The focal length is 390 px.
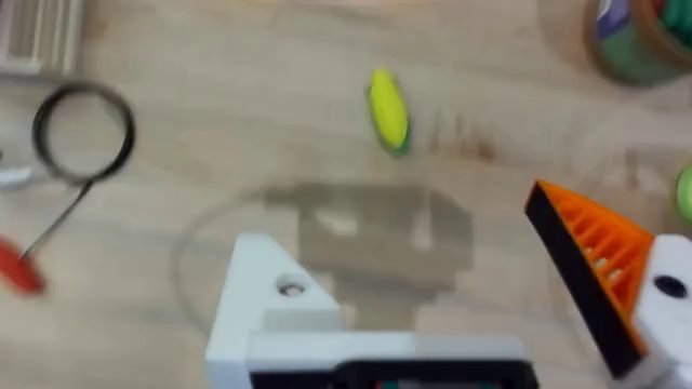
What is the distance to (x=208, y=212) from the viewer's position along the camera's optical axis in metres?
0.44

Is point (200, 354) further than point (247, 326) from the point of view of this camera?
Yes

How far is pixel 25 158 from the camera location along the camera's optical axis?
1.436ft

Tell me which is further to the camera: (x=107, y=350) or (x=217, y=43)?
(x=217, y=43)

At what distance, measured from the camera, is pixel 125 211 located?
1.434 ft

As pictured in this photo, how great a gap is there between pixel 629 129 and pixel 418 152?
252mm

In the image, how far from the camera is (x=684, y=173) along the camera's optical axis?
0.45 m

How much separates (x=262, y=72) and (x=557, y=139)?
35.8 centimetres

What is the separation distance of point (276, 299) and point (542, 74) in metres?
0.47

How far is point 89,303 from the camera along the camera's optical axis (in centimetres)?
42.0

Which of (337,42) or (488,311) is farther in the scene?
(337,42)

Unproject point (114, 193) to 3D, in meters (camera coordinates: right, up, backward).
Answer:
(-0.256, 0.005, -0.440)

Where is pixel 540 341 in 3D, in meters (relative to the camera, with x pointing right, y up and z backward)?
(0.213, -0.155, -0.425)

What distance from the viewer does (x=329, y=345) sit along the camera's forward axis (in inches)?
4.08

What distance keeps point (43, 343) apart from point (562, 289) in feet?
1.83

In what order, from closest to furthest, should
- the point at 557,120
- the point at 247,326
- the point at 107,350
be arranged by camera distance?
the point at 247,326
the point at 107,350
the point at 557,120

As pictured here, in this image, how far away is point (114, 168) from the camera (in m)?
0.44

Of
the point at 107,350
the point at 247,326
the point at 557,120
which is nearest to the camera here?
the point at 247,326

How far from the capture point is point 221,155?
451 millimetres

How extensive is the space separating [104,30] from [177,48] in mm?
89

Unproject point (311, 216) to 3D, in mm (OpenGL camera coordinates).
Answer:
(-35, -20, -442)

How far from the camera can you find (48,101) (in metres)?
0.45

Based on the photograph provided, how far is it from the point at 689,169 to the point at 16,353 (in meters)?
0.76
